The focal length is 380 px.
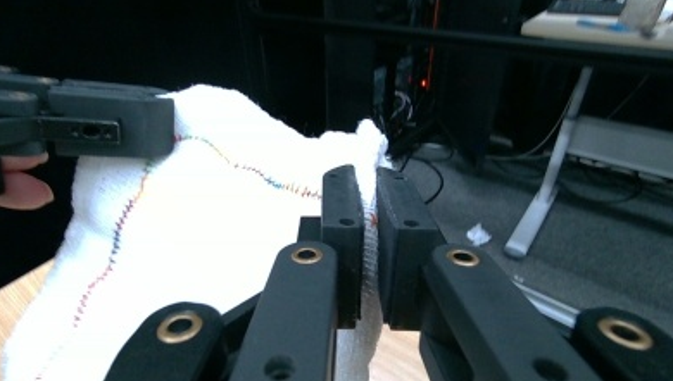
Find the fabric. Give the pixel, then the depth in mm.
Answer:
(226, 230), 143 mm

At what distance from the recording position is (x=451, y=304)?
0.063 m

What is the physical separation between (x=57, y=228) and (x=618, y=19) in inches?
60.49

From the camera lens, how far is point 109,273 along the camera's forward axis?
15.5 cm

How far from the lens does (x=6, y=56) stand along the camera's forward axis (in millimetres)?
821

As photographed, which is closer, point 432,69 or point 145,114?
point 145,114

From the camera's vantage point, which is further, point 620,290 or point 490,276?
point 620,290

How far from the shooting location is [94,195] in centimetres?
16.2

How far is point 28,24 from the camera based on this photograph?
0.829m

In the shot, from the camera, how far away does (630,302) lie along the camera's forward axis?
3.606ft

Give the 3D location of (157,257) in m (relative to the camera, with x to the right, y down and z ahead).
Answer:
(-0.072, 0.027, 0.151)

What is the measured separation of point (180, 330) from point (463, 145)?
1.666 meters

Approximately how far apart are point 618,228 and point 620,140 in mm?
336

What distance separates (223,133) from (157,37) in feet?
3.664

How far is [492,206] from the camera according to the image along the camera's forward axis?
4.941 ft

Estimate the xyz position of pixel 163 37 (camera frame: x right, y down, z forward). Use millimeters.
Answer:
(-508, -451, 1083)

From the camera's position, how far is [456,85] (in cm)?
163.8

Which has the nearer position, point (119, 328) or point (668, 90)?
point (119, 328)
